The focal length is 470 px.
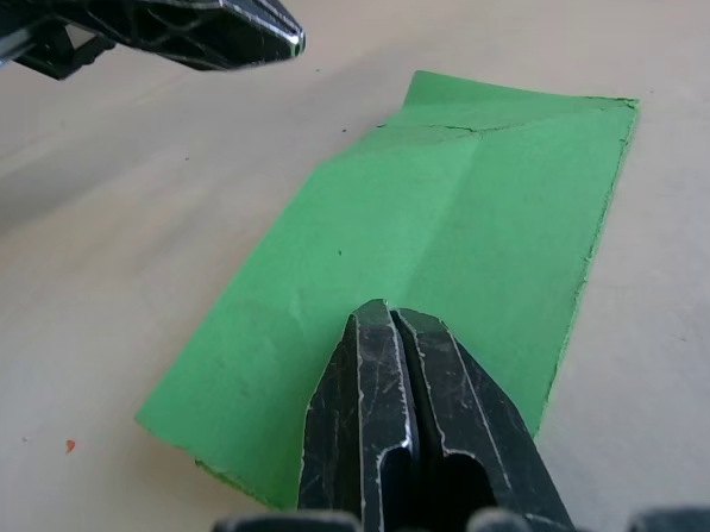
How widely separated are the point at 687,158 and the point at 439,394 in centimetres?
10.8

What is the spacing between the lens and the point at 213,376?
0.335ft

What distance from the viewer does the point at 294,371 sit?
0.099m

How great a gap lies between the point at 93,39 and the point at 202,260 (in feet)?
0.233

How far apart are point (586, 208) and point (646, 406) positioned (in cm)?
5.1

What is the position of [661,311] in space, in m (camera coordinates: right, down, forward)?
(0.067, 0.010, 0.100)

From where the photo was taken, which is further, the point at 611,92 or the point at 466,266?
the point at 611,92

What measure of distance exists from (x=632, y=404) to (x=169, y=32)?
5.17 inches

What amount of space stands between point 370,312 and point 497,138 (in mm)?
75

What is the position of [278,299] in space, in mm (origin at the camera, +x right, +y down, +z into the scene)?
(-18, 8, 113)

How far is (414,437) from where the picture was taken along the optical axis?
0.199 feet

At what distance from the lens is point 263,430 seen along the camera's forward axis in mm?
92

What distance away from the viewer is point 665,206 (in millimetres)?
116

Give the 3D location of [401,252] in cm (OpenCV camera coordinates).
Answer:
(1.2, -0.3, 11.8)

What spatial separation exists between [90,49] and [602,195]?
0.150m

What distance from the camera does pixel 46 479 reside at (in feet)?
0.362

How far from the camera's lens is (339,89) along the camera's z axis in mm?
192

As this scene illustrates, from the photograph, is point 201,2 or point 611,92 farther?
point 611,92

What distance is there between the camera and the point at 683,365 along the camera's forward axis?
0.092 metres

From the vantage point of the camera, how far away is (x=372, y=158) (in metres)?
0.139

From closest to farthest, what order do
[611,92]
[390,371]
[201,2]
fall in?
1. [390,371]
2. [201,2]
3. [611,92]

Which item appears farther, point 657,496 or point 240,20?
point 240,20

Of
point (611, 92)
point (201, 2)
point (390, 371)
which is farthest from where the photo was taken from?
point (611, 92)
